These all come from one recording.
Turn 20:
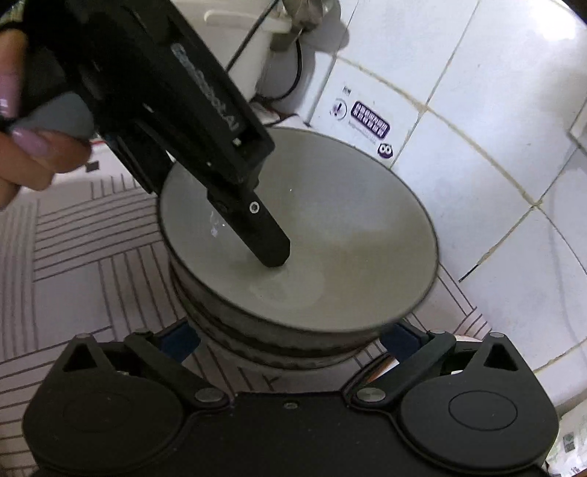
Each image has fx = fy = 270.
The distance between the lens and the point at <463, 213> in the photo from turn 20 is 23.7 centimetres.
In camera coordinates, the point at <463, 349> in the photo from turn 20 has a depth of 7.5 centimetres.
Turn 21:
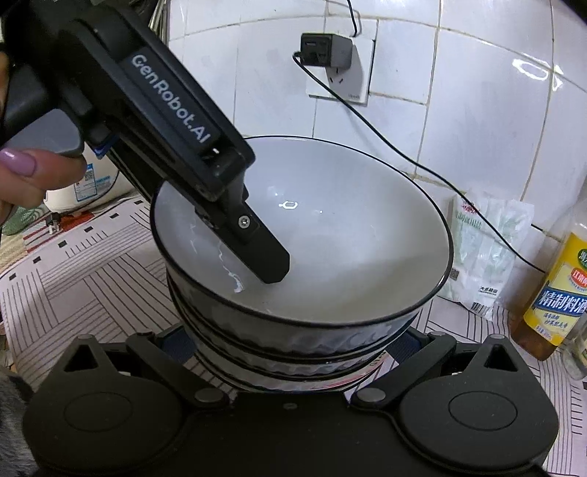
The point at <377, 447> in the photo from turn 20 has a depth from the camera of 4.1 centimetres.
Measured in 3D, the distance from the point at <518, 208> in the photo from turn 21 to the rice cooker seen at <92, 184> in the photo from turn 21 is 65.3 centimetres.
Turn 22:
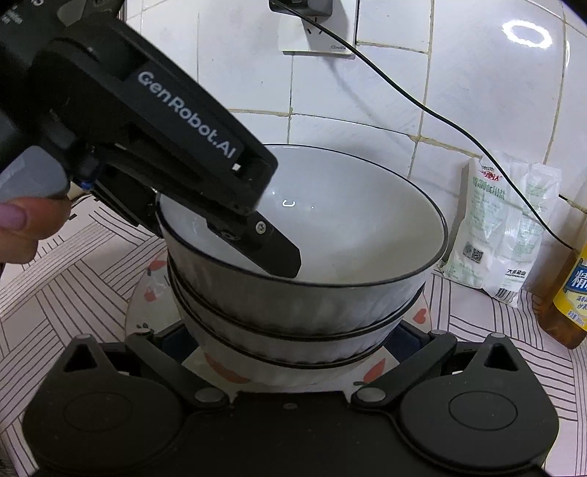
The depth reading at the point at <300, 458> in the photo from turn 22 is 3.9 centimetres.
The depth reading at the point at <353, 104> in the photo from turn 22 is 25.2 centimetres.
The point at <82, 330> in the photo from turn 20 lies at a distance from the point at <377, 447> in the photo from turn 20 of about 16.9 centimetres.
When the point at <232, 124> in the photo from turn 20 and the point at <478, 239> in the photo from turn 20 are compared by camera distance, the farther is the point at <478, 239> in the photo from turn 20.
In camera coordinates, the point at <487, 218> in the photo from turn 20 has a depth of 21.6 centimetres.
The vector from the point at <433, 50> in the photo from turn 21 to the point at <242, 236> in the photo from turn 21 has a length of 31.8 centimetres.
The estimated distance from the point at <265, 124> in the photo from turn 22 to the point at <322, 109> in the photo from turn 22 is 7.8 centimetres.
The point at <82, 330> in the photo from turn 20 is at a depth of 12.9 centimetres.
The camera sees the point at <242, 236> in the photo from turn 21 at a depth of 9.6 centimetres.
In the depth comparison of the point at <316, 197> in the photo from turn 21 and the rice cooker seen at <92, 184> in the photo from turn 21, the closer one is the point at <316, 197> in the photo from turn 21.
